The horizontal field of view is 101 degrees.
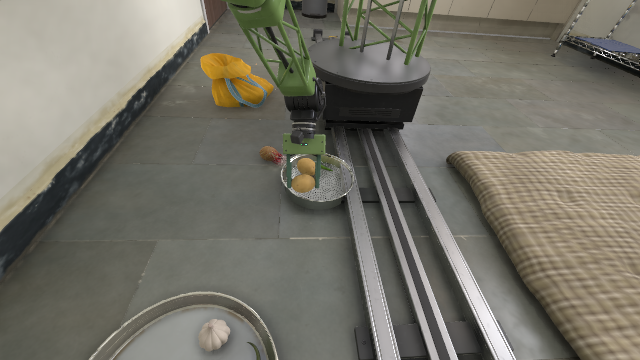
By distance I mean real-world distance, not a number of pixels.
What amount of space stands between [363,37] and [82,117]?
1.004 meters

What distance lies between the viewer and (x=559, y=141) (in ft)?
3.925

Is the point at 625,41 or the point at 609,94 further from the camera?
the point at 625,41

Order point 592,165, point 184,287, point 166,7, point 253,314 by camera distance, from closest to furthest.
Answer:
point 253,314 → point 184,287 → point 592,165 → point 166,7

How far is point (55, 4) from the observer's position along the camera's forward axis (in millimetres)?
720

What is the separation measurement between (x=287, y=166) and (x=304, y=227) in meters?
0.179

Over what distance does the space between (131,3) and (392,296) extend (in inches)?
55.36

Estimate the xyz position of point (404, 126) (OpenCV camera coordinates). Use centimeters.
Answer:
(37.9, -24.0, 119.2)

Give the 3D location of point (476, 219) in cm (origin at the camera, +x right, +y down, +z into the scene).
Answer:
(48.0, 12.1, 81.6)

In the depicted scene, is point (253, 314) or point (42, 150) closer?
point (253, 314)

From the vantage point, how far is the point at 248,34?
1.519 feet

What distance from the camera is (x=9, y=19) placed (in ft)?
1.983

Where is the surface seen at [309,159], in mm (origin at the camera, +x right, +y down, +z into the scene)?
(-34, -67, 869)

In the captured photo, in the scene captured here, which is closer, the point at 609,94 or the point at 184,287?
the point at 184,287

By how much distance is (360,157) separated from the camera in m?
1.001

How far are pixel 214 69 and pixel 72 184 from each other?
638mm

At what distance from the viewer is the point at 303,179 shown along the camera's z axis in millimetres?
706

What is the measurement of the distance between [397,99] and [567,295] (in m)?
0.736

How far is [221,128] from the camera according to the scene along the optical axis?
3.524ft

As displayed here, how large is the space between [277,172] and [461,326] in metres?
0.655

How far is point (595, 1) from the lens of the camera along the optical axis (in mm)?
2259

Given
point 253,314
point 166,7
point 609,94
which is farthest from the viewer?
point 609,94

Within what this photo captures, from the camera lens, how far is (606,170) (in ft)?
3.055
